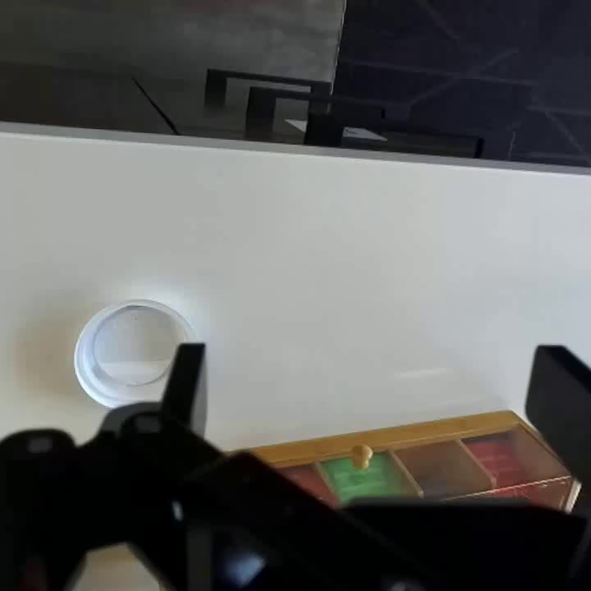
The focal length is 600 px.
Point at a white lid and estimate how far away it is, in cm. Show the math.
Position in the image: (130, 337)
Edge pixels: (99, 402), (156, 302)
Span in pixels = sqrt((156 - 99)**2 + (402 - 302)**2) = 115 px
Actual span ~ 9.4 cm
Distance = focal length * actual span / span in pixels = 600 * 9.4 / 115 = 49.0 cm
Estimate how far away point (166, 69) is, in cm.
122.2
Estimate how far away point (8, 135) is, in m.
0.380
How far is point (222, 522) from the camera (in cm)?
8.7
